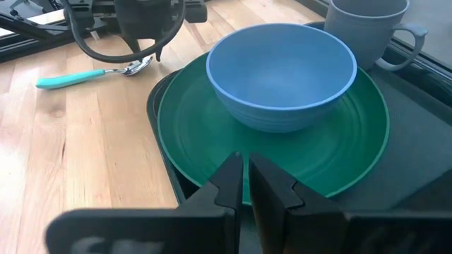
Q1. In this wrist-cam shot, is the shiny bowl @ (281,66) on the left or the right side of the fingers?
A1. Right

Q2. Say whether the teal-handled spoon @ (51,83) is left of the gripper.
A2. Yes

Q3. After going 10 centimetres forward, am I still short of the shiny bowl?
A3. Yes

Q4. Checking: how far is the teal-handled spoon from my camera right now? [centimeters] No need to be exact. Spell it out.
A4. Thirty-seven centimetres

